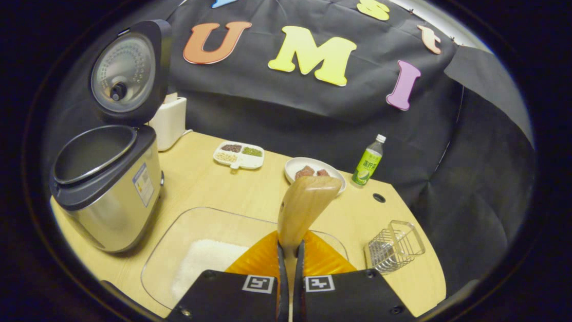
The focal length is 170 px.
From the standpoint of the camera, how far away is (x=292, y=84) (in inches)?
24.47

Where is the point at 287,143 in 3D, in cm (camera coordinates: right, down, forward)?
(0.7, -8.8, 73.5)

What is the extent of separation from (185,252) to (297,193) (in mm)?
244

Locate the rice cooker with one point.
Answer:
(107, 183)

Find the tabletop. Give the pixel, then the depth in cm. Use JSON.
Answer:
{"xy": [225, 188], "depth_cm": 38.1}

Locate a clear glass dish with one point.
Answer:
[199,234]

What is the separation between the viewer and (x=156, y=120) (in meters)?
0.345

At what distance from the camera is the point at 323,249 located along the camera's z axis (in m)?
0.099

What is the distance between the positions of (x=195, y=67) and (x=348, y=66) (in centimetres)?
66.8

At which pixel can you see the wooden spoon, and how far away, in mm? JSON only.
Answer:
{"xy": [305, 206], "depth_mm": 91}

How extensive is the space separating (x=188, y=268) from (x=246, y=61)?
76.0 cm

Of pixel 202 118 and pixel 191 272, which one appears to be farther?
pixel 202 118

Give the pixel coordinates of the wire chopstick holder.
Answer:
[394,245]

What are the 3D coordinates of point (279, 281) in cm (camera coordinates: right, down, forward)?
(-0.4, 7.2, 6.5)

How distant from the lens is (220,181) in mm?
397

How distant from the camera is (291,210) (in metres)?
0.093

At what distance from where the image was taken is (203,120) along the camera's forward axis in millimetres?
650

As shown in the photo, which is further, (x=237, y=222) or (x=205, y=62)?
(x=205, y=62)

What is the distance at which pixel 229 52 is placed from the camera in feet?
1.700

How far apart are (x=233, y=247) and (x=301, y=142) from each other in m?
0.587

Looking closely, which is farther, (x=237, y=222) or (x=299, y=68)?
(x=299, y=68)

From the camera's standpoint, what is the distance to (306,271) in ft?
0.239
